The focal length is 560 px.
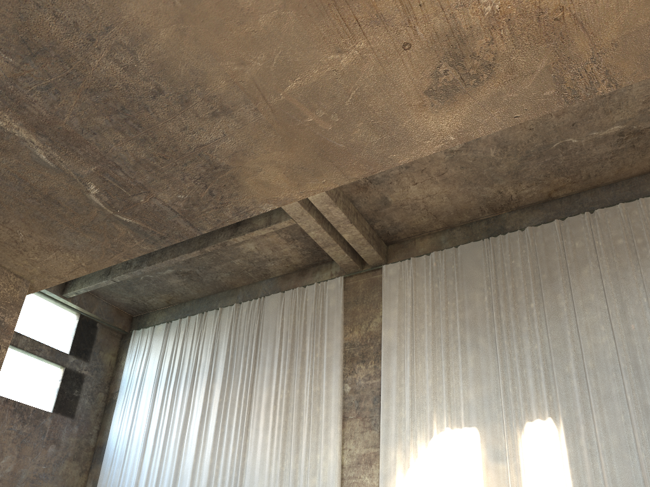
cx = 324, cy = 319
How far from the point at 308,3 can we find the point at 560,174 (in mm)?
10122

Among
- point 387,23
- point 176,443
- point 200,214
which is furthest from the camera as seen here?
point 176,443

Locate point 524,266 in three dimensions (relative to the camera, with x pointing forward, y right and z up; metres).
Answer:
(11.70, 4.19, 1.11)

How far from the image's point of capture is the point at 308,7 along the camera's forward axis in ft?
9.10

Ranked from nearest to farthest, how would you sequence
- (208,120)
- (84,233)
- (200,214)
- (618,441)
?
(208,120)
(200,214)
(84,233)
(618,441)

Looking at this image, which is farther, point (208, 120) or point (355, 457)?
point (355, 457)

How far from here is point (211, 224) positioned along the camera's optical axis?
14.5ft

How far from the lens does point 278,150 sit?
3.66 meters

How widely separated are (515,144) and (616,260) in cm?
296

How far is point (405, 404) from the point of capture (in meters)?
11.7

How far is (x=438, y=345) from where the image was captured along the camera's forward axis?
39.2 ft

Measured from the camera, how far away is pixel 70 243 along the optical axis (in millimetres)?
4763

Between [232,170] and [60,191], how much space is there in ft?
4.47

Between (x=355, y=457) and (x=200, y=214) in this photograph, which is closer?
(x=200, y=214)

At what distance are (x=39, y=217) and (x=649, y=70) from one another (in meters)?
4.30

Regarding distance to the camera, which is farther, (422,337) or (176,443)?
(176,443)

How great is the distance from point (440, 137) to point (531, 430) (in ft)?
26.4

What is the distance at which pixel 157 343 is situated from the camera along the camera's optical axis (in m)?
16.9

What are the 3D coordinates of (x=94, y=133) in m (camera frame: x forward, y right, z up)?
(3.61, -1.49, 1.20)

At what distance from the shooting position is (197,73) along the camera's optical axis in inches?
124

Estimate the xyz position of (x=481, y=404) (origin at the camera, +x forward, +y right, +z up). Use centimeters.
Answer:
(1089, 306, -168)

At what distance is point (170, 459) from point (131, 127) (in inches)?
487

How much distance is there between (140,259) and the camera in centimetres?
1484
